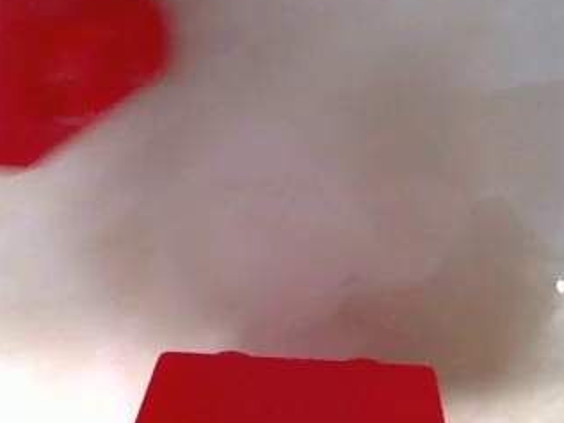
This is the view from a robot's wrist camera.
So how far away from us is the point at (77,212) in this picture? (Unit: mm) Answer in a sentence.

The camera is 102 millimeters from the point at (77,212).

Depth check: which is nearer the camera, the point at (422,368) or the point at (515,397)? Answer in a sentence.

I'd say the point at (422,368).

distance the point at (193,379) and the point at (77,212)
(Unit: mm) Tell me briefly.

36 millimeters or so.

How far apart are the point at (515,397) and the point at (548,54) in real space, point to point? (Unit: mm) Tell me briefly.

Roughly 50 millimeters.

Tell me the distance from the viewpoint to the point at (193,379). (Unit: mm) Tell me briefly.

78 millimeters or so.

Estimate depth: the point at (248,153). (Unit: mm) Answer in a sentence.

The depth is 93 millimeters.

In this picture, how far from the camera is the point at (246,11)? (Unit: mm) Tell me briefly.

Maybe 86 millimeters.

